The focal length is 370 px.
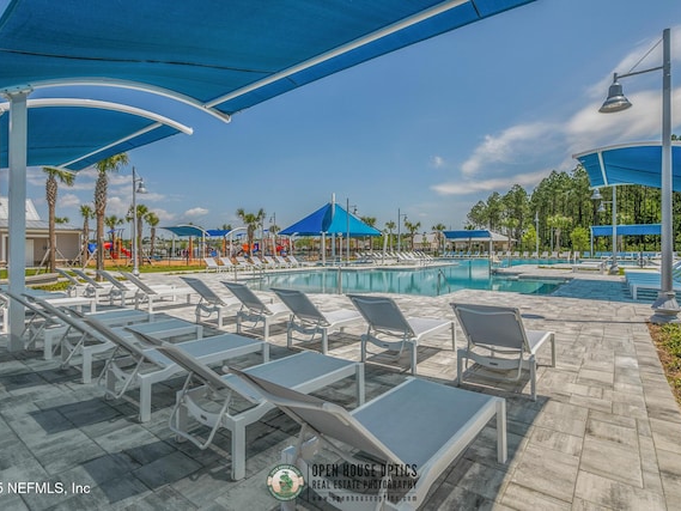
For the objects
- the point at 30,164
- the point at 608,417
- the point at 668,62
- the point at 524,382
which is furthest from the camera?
the point at 30,164

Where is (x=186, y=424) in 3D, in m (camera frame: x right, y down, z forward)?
(-1.13, 1.23, 2.67)

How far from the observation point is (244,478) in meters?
2.23

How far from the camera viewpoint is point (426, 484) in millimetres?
1617

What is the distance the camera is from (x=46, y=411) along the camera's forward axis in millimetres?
3170

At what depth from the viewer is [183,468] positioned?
2.33 metres

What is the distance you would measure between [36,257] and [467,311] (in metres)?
32.1

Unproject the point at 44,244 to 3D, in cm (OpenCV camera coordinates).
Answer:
(-2134, -77, 2647)

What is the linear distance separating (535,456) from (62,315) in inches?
182

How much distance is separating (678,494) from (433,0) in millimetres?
3510

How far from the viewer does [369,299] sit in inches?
166

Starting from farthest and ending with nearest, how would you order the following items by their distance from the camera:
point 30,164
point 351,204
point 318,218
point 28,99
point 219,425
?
point 351,204 → point 318,218 → point 30,164 → point 28,99 → point 219,425

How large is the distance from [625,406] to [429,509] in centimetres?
244

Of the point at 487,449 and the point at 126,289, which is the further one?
the point at 126,289

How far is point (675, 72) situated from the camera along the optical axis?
643 cm

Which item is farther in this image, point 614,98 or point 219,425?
point 614,98

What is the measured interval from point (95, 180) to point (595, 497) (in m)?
23.1

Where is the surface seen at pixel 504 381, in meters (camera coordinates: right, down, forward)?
(1.76, 1.35, 3.91)

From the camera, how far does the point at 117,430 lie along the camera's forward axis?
2826mm

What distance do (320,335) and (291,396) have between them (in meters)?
4.41

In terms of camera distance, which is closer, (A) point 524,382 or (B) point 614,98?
(A) point 524,382

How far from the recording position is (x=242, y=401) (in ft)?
11.2

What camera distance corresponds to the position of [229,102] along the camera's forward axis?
4.63m
